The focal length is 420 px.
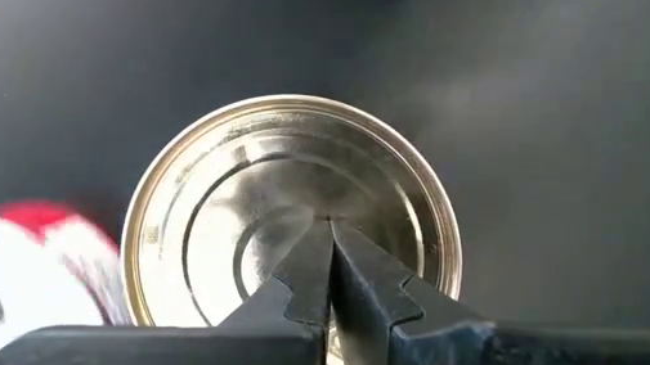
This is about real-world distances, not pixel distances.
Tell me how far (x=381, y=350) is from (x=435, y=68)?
0.294ft

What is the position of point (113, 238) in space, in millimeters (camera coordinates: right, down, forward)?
(-70, 18, 133)

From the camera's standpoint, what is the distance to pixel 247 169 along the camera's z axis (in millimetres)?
119

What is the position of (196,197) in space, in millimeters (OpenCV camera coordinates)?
(-37, 4, 118)

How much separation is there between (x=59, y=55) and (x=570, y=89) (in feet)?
0.518

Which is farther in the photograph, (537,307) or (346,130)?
(537,307)

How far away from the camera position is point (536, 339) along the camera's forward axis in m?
0.036

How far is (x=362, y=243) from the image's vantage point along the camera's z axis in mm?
91

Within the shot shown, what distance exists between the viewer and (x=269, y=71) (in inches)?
4.98

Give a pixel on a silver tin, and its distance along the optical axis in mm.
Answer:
[292, 204], 121 mm

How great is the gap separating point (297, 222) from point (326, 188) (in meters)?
0.013

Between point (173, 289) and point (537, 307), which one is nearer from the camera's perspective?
point (173, 289)

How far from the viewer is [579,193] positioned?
0.133 metres

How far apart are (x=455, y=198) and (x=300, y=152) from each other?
5.1cm

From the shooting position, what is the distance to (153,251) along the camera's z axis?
0.116 m

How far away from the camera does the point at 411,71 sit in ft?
0.417

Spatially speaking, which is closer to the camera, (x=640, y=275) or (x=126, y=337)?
(x=126, y=337)

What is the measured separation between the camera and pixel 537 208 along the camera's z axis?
0.439 feet
